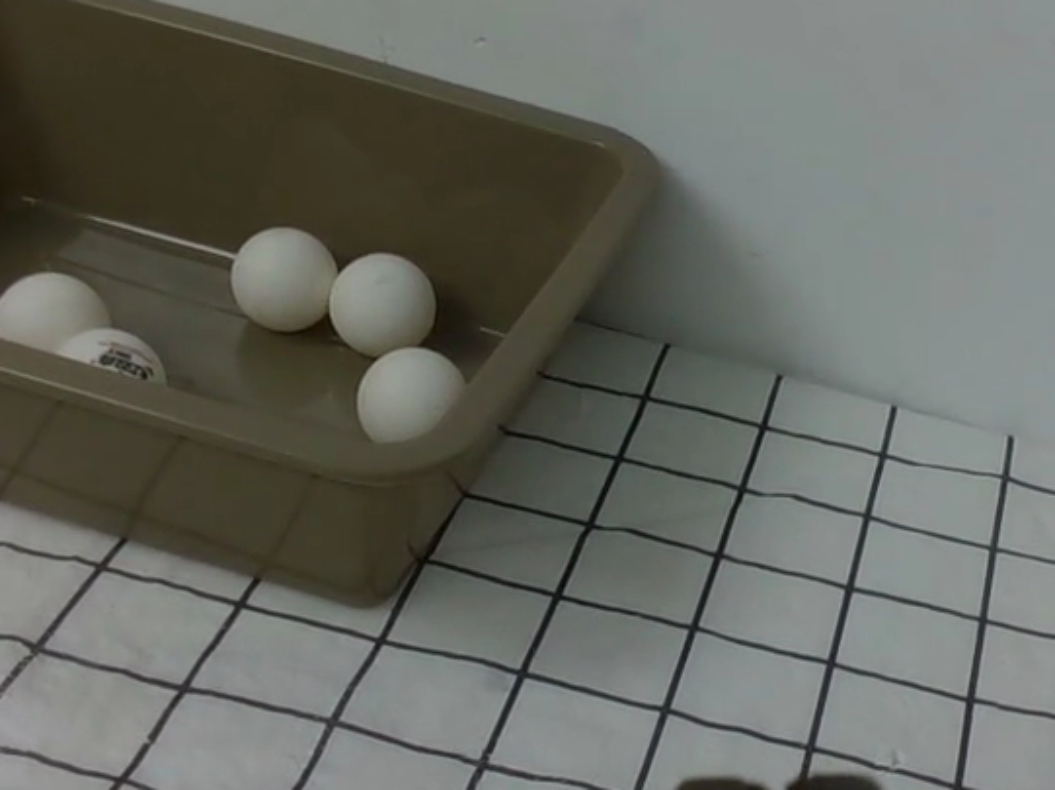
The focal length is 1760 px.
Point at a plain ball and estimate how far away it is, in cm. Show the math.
Location: (285, 266)
Edge pixels: (267, 328), (297, 229)
Span in pixels = sqrt((297 - 267)^2 + (328 - 229)^2) = 103 px
Real span ≈ 4.0 cm
Depth = focal length * real span / span in pixels = 1760 * 4.0 / 103 = 68.3 cm
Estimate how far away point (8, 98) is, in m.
0.727
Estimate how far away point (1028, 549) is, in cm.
66.1
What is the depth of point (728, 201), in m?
0.691
